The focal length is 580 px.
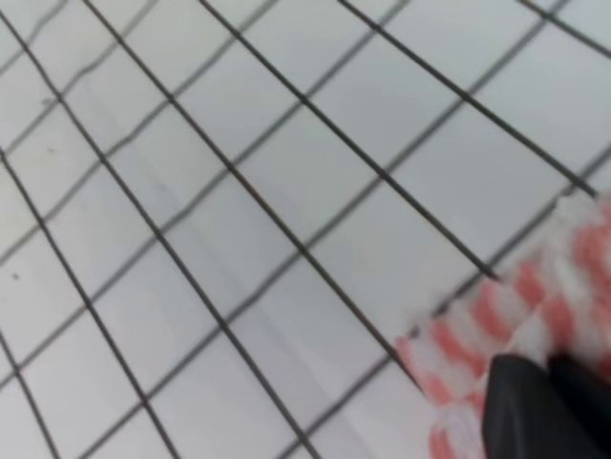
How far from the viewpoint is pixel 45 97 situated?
0.247 metres

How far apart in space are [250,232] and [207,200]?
2.2 cm

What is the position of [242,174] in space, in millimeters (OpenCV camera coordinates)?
(-19, -26, 209)

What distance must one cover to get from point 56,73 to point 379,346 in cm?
17.8

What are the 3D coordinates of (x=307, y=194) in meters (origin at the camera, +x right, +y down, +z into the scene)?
(0.004, -0.018, 0.198)

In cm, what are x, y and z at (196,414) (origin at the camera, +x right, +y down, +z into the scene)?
(-3.3, 5.6, 19.5)

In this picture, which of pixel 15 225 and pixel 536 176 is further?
pixel 15 225

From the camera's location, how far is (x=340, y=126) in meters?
0.199

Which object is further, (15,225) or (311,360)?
(15,225)

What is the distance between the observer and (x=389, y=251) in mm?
184

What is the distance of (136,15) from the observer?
0.782 feet

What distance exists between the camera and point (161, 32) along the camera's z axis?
233 millimetres

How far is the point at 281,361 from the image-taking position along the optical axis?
188 millimetres

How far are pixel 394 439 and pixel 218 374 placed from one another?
0.061 metres

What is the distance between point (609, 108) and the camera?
169 millimetres

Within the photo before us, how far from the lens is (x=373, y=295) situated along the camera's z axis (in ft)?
0.599

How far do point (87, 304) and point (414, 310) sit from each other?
123 mm

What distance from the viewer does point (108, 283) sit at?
217 mm

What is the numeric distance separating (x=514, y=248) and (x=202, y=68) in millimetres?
131

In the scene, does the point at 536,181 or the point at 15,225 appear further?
the point at 15,225

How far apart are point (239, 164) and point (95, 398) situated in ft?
0.322
